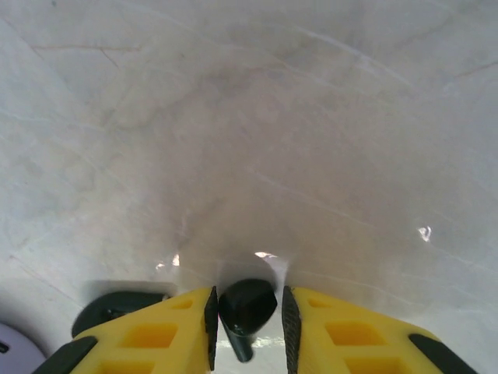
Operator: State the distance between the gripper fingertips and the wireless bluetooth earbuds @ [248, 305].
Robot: That's about 0.8 centimetres.
